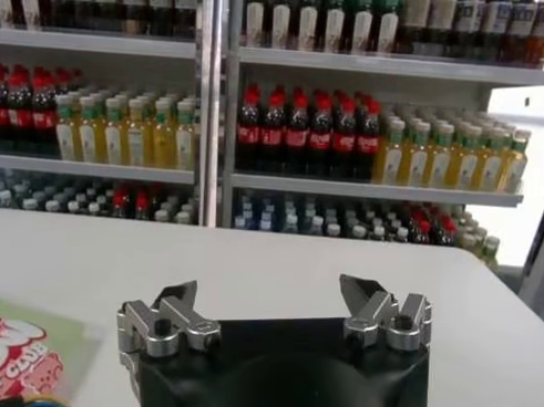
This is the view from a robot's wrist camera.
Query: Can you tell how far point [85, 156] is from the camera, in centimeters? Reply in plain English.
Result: In this image, the depth of point [85, 156] is roughly 110 cm.
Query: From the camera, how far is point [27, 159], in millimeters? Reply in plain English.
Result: Point [27, 159] is at a depth of 1085 mm.
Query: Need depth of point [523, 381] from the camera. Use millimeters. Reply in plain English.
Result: Point [523, 381] lies at roughly 350 mm from the camera.
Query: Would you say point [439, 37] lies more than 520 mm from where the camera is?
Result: yep
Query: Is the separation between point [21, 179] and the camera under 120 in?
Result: yep
